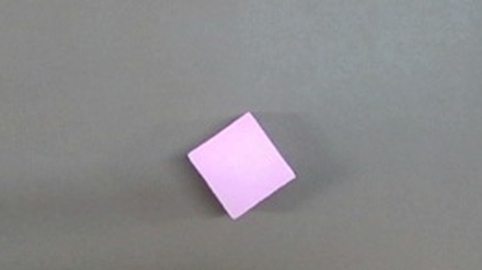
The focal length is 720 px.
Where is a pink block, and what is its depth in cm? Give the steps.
Pixel: (244, 168)
Endpoints: (218, 132), (264, 197)
Size in pixels = sqrt((264 - 218)^2 + (197 - 132)^2) = 80 px
Physical size: about 6.2 cm
Distance from the camera = focal length * physical size / size in pixels = 720 * 6.2 / 80 = 55.8 cm
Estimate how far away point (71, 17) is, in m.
0.59
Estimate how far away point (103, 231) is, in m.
0.62
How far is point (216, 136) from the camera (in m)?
0.56
